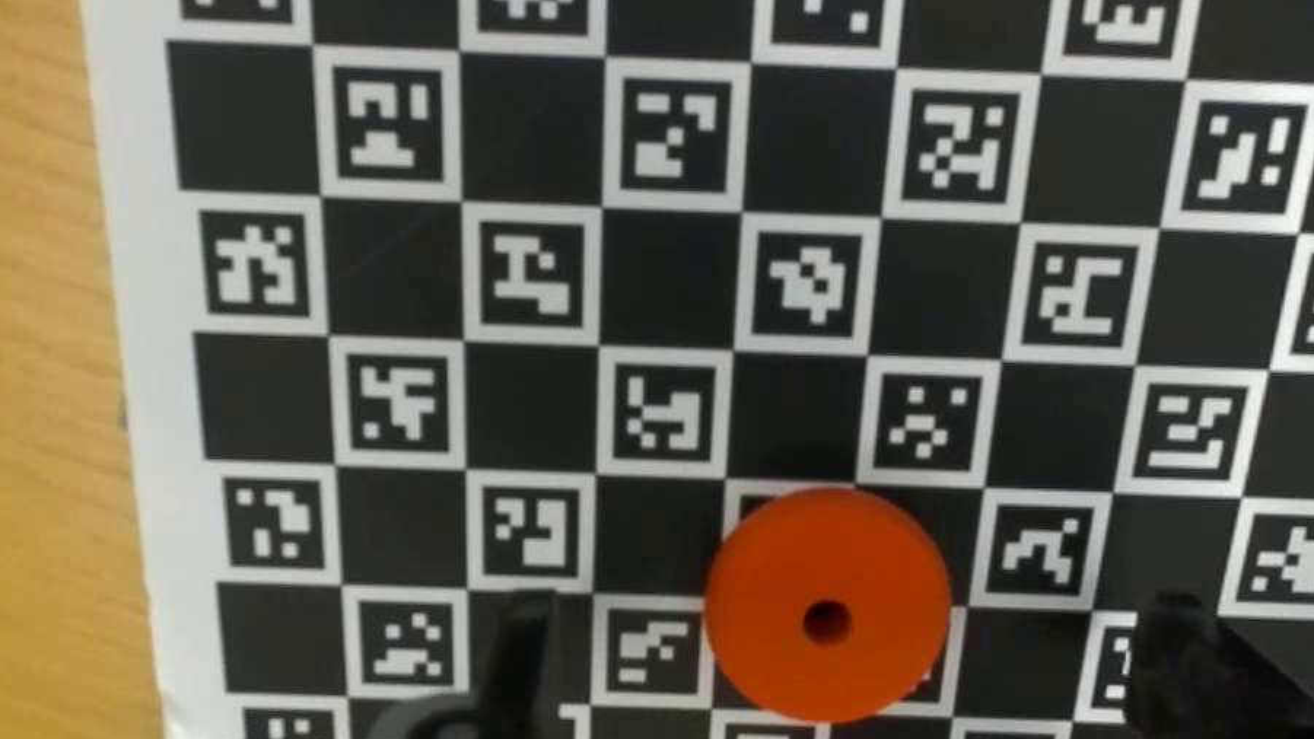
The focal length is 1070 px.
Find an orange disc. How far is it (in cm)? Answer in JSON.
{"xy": [797, 563], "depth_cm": 15.7}
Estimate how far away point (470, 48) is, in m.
0.146
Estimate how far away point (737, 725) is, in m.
0.176
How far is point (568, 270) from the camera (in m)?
0.154
